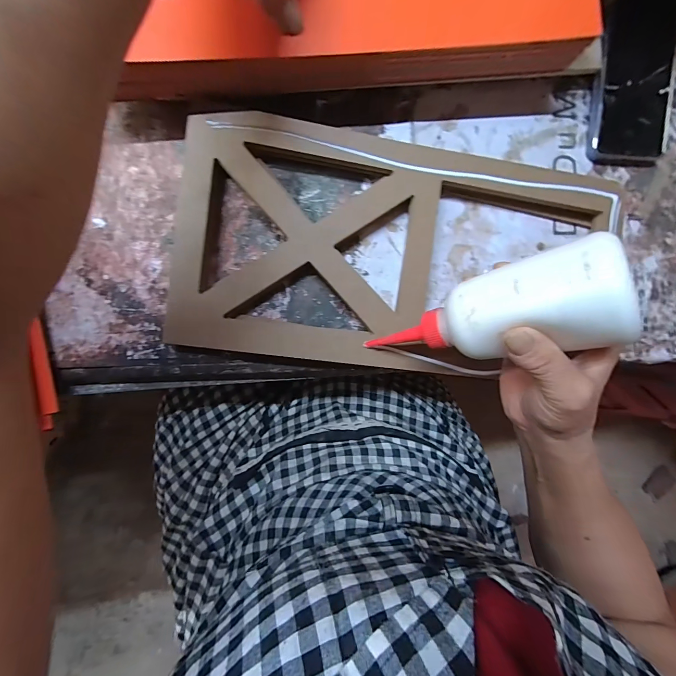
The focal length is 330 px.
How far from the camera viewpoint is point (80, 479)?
89.3 cm

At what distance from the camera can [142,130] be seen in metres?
0.28

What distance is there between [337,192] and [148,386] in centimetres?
24.5

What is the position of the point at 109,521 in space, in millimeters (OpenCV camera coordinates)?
(-663, 530, 957)

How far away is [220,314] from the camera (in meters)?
0.27

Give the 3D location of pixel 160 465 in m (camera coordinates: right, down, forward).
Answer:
(-0.205, 0.148, 0.383)

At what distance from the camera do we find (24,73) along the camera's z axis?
0.09m

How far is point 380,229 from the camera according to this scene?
0.30 metres

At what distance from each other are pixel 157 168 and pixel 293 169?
4.50 inches

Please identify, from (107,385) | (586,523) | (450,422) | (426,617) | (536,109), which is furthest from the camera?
(450,422)

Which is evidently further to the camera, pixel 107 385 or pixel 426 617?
pixel 107 385

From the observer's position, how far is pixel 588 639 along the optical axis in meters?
0.14

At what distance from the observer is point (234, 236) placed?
0.944 feet

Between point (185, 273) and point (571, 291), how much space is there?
262mm

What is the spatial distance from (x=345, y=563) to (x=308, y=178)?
29.0 cm

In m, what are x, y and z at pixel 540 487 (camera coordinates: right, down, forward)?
(0.160, 0.118, 0.260)

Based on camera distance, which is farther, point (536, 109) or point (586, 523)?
point (536, 109)

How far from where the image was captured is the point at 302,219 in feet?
0.89

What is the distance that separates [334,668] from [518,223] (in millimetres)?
362

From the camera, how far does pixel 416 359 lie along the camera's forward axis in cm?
29.2

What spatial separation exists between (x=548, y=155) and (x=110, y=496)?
125.0 centimetres

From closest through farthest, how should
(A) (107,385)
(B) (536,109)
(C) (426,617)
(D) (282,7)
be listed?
(C) (426,617) → (D) (282,7) → (A) (107,385) → (B) (536,109)
